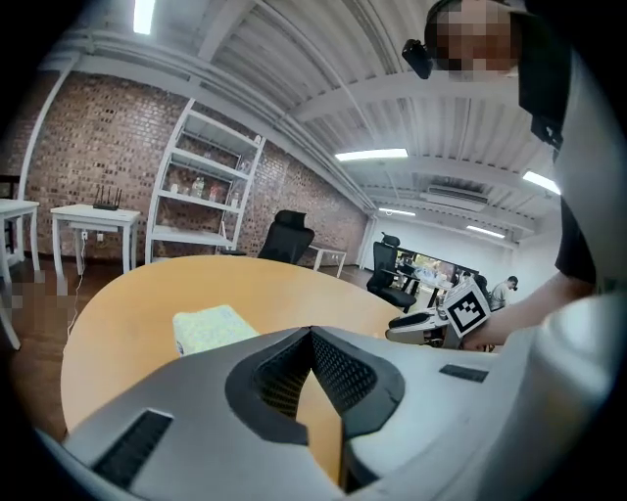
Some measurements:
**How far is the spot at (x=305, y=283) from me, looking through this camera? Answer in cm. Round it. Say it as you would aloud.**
Seventy centimetres.

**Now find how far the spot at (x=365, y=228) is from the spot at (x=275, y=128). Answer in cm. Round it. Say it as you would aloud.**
Four hundred seventy-two centimetres.

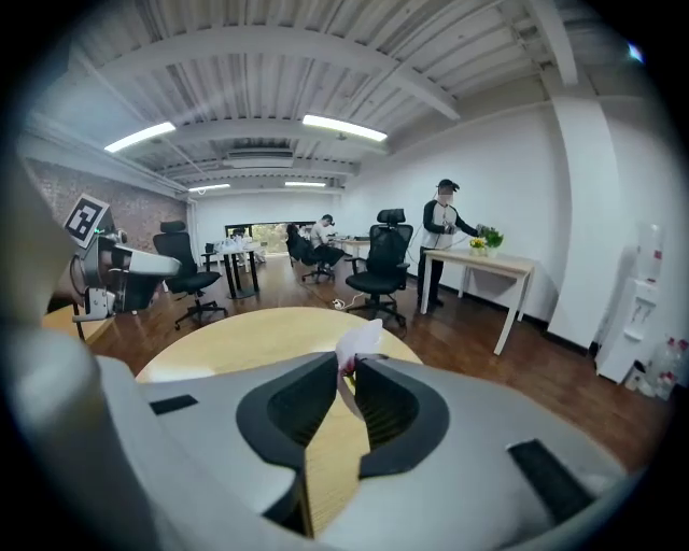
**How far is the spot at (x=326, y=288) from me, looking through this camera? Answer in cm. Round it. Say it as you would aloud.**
Two hundred sixty-two centimetres.

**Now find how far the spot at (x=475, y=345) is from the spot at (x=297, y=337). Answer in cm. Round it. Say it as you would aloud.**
One hundred fifty-eight centimetres.

